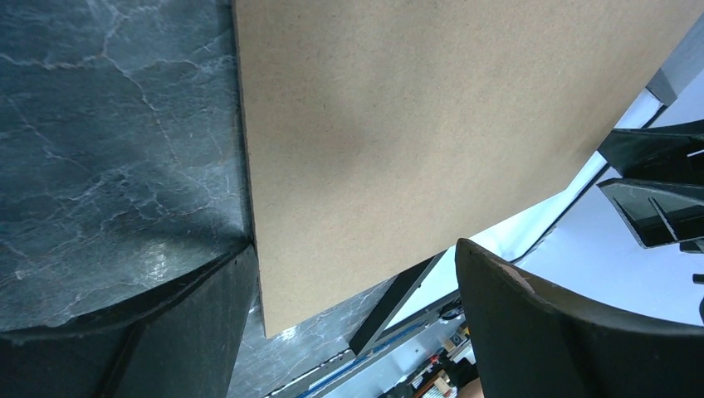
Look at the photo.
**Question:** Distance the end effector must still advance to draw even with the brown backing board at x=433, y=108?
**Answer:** 4.2 centimeters.

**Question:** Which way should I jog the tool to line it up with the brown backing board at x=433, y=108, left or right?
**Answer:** Right.

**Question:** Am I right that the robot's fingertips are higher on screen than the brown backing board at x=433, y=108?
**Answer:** No.

